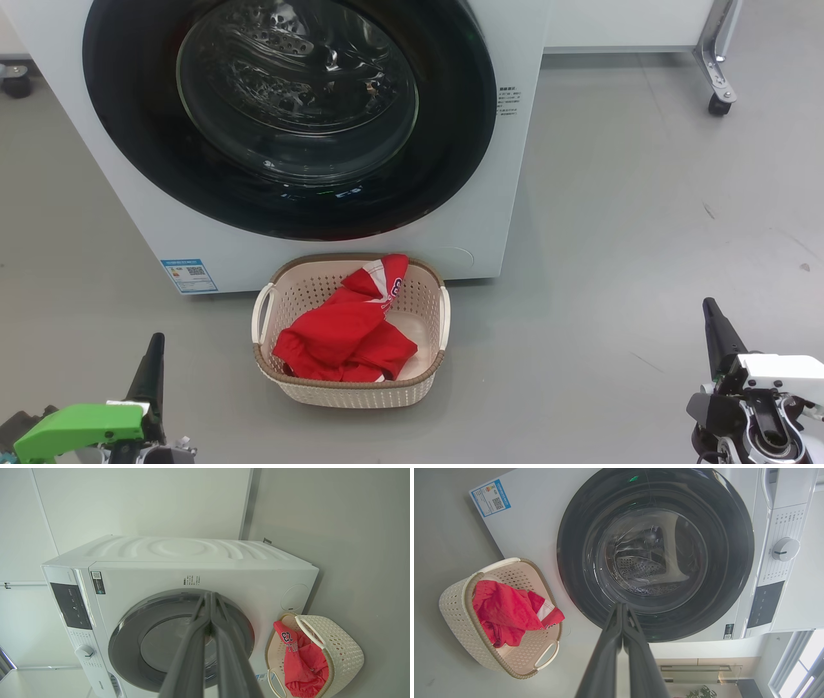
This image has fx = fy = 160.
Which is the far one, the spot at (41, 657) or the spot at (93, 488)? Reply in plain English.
The spot at (41, 657) is the more distant one.
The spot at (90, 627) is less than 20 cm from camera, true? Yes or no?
no
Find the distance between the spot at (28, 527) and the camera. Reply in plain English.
I'd say 74.5 cm.
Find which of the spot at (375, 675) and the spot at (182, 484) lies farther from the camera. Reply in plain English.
The spot at (182, 484) is deeper.
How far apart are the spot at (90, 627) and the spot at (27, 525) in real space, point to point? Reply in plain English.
My estimate is 81.3 cm.
